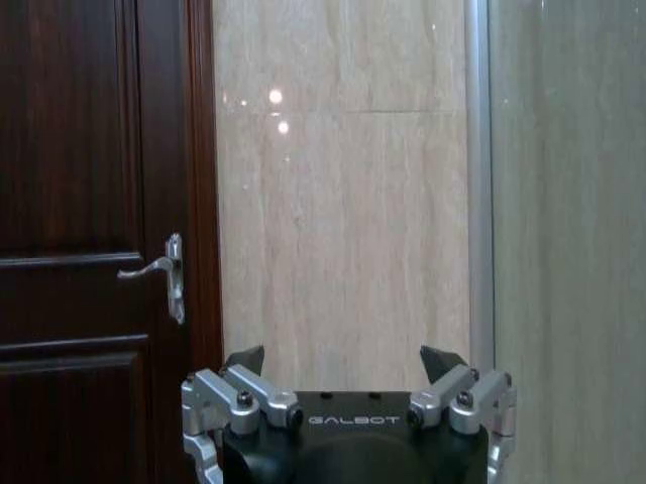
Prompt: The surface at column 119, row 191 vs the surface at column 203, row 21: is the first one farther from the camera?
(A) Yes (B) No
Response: A

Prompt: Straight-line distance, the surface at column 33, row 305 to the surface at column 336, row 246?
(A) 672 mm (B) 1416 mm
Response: A

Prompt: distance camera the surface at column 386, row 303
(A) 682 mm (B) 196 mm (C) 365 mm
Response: A

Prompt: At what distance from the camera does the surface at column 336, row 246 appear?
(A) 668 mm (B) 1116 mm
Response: A

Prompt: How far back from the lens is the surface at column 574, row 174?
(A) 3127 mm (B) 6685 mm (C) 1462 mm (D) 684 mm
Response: D

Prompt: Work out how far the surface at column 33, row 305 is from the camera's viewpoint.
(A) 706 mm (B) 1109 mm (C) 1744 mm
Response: A

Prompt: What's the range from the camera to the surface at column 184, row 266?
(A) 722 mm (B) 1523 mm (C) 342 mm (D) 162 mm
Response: A

